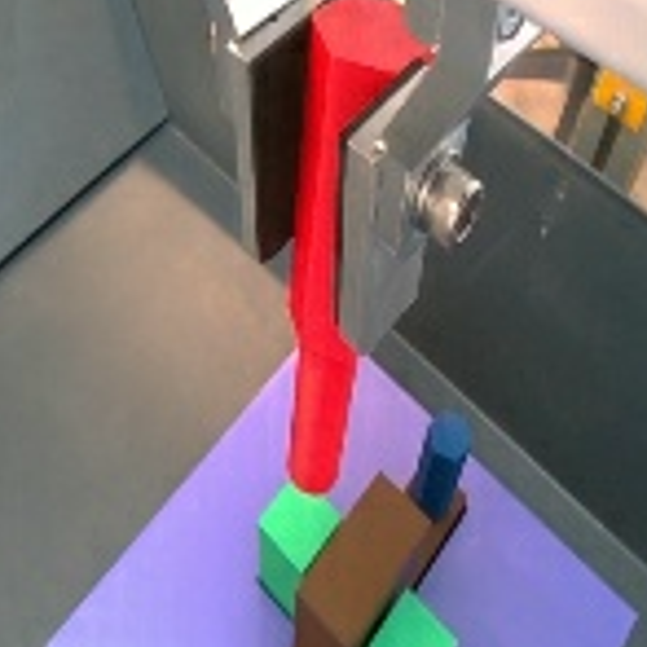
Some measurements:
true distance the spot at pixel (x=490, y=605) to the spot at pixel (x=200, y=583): 16.0 cm.
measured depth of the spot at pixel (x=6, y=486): 44.4 cm.
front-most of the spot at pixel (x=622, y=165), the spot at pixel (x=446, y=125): The spot at pixel (x=446, y=125).
